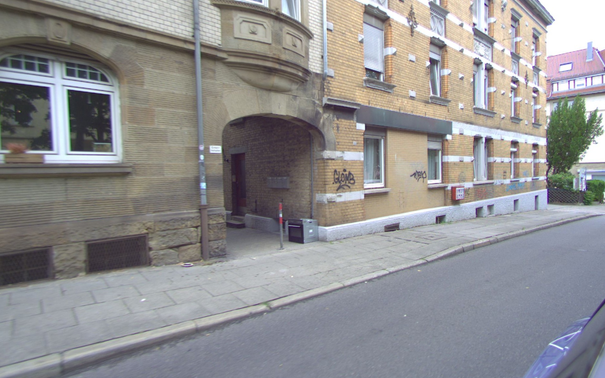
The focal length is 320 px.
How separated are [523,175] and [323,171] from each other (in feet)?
49.5

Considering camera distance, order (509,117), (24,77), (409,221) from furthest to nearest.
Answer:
(509,117) > (409,221) > (24,77)

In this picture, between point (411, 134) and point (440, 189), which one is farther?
point (440, 189)

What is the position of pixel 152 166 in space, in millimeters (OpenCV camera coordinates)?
(-2583, -369, 5529)

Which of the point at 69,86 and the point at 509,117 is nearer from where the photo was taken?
the point at 69,86

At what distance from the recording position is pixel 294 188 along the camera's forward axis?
9388 millimetres

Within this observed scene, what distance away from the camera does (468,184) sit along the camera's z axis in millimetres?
13547

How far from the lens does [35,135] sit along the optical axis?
794 cm

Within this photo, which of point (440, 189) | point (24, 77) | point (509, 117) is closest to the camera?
point (24, 77)

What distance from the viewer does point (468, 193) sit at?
536 inches

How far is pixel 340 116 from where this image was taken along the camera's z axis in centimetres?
859

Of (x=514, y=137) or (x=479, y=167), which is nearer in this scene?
(x=479, y=167)

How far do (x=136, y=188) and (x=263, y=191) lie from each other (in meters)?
5.51

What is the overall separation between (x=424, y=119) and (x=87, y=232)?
10278 millimetres

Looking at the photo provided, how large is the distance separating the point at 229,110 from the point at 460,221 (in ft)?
32.7

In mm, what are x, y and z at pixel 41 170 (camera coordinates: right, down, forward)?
(-3659, -255, 4499)

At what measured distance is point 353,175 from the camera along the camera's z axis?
8.96 m

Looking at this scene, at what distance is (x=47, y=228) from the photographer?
180 inches

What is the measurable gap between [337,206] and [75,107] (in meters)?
7.39

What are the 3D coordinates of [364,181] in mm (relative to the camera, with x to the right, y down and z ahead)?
(1960, -241, 10150)

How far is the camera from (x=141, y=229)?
17.6ft

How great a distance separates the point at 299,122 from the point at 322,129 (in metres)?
0.62

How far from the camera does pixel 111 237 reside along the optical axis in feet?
16.7
